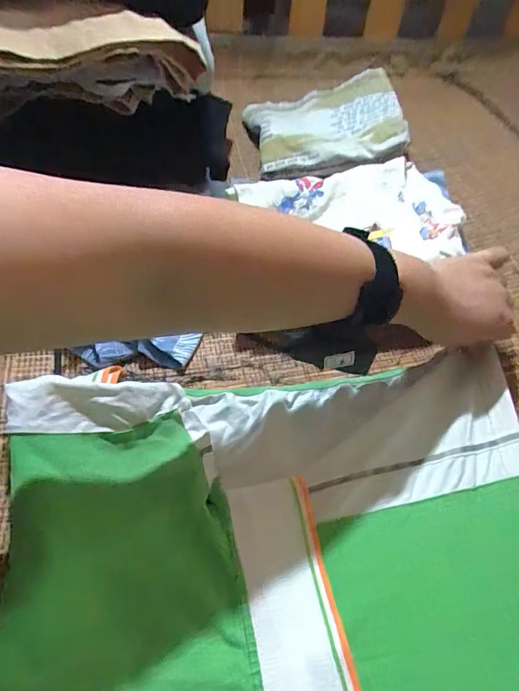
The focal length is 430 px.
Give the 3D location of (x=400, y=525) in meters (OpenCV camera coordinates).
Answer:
(0.105, 0.135, 0.319)

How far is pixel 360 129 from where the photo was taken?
588 mm

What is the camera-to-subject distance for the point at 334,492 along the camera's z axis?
33.0 cm

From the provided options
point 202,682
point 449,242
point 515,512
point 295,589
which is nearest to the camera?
point 202,682

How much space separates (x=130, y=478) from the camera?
31.9 cm

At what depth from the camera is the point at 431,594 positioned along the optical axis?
0.975ft

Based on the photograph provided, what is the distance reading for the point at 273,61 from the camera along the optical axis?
69.1cm

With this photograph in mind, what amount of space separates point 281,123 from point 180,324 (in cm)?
47.4

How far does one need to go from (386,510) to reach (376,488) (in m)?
0.017

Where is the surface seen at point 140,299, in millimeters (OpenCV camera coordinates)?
(-61, -23, 218)

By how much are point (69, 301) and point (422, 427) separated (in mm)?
292

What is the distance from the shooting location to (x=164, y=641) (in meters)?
0.267

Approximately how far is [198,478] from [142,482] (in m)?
0.041

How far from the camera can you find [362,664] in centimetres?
26.8

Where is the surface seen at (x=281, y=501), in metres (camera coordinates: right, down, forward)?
(0.016, 0.115, 0.314)

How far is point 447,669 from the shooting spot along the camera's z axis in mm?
274

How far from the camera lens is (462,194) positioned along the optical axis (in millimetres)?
562

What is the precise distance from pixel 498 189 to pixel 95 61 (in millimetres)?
491

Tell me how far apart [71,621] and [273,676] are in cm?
12.9

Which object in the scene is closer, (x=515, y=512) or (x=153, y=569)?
(x=153, y=569)

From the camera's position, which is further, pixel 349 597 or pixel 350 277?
pixel 349 597

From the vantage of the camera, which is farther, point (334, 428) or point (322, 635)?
point (334, 428)

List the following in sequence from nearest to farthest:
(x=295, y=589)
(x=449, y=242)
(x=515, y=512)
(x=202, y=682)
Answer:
(x=202, y=682)
(x=295, y=589)
(x=515, y=512)
(x=449, y=242)
